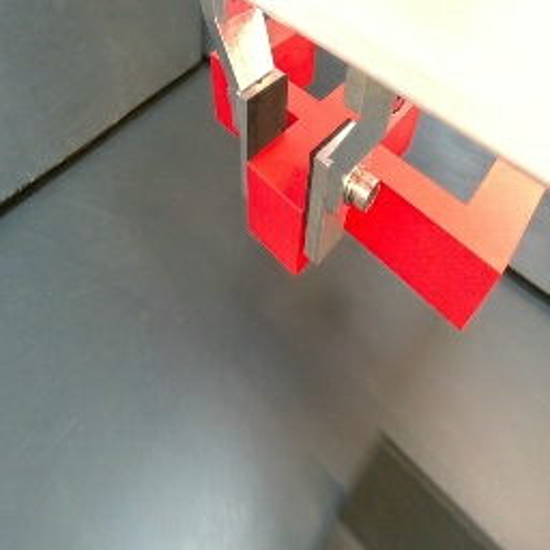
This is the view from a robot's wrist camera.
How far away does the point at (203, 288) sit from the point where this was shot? 0.225 m
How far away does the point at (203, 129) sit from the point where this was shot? 0.297 m
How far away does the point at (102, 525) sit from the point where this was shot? 0.164 m
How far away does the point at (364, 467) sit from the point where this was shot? 0.153 m
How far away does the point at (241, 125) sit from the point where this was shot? 0.144 m
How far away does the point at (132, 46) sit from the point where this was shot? 0.292 m
